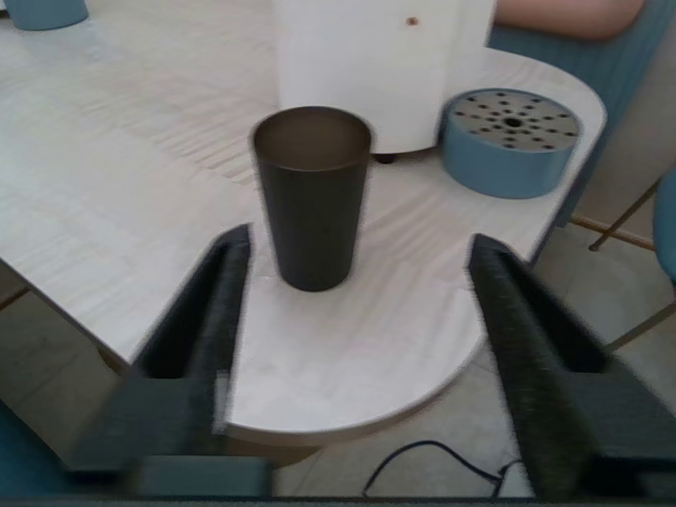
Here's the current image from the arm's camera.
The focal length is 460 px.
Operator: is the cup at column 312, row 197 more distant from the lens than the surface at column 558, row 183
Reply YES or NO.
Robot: NO.
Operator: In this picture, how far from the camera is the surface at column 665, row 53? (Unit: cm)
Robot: Around 120.7 cm.
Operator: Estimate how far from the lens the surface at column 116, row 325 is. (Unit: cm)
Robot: Around 34.5 cm.
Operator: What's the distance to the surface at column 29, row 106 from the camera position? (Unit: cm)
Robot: Around 60.9 cm.
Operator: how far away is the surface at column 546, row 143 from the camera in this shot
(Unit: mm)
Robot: Around 434 mm.
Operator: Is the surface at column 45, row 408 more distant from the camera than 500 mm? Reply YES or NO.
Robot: YES.
